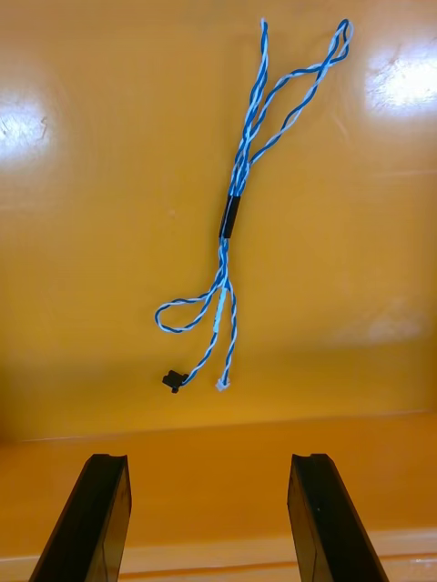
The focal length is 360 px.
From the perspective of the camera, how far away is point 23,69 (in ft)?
0.477

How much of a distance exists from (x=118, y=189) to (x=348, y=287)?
0.120 meters

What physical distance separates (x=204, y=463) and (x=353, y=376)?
9.3 cm

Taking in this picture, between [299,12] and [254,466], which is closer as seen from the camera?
[299,12]

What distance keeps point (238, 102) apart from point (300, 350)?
124 mm

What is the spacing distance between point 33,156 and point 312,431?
19.7 cm

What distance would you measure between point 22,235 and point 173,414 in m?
0.123

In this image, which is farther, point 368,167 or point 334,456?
point 334,456

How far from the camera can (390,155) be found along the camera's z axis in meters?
0.157

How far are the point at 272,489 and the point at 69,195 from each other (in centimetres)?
16.7

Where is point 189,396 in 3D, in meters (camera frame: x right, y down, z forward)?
(-0.012, 0.059, 0.200)

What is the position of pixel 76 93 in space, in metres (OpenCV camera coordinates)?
(-0.056, -0.082, 0.148)

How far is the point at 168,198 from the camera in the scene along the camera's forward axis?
6.42 inches

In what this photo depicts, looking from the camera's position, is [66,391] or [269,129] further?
[66,391]

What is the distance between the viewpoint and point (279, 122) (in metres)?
0.152

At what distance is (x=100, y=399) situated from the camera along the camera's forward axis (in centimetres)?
20.0

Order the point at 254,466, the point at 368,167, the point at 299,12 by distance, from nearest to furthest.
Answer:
the point at 299,12
the point at 368,167
the point at 254,466

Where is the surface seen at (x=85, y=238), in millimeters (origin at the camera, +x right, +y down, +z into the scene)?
(-59, -25, 169)

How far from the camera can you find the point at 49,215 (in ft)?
0.543

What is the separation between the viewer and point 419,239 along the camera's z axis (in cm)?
17.1

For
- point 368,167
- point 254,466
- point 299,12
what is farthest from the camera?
point 254,466

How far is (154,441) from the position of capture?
0.663 feet

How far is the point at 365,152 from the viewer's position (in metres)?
0.157
